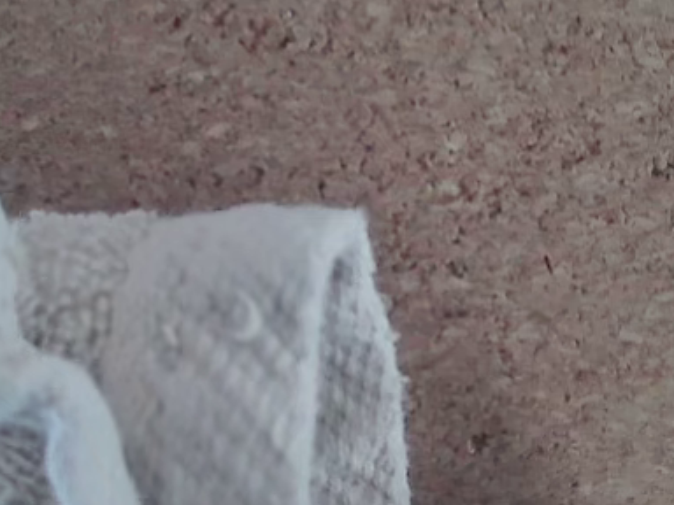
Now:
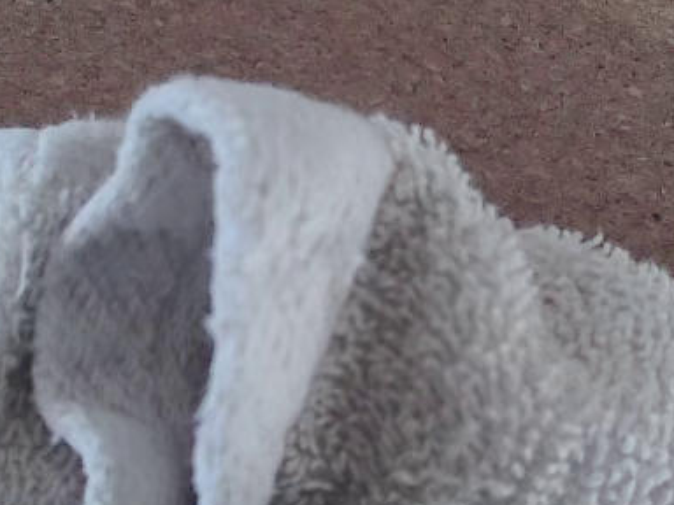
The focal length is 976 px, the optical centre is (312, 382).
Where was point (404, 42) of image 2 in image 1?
out of view
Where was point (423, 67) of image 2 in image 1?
out of view
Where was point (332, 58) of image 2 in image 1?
out of view
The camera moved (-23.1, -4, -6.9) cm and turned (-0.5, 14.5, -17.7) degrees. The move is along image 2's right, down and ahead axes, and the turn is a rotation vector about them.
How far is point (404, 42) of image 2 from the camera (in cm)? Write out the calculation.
Same point in image 1: out of view, so can't triangulate
Depth ≈ 12.4 cm
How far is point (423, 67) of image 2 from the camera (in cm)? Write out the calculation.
Same point in image 1: out of view, so can't triangulate
Depth ≈ 12.5 cm
